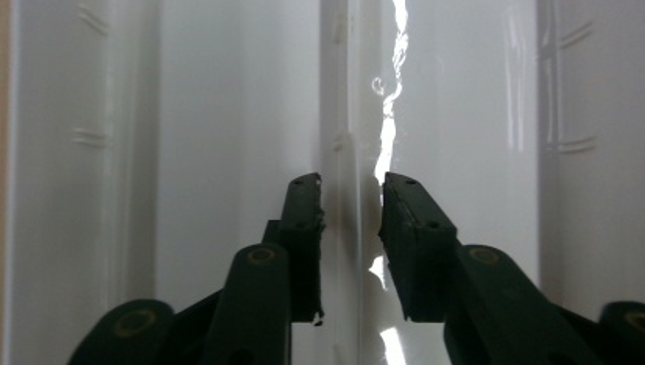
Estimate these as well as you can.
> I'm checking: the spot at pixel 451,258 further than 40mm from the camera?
Yes.
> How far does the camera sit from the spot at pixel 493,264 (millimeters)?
About 68mm.
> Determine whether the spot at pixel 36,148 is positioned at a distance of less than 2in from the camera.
No.
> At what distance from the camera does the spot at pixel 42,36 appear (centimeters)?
About 9.8cm.
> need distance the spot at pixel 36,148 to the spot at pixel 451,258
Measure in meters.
About 0.116m.
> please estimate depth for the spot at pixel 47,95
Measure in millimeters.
About 100mm.
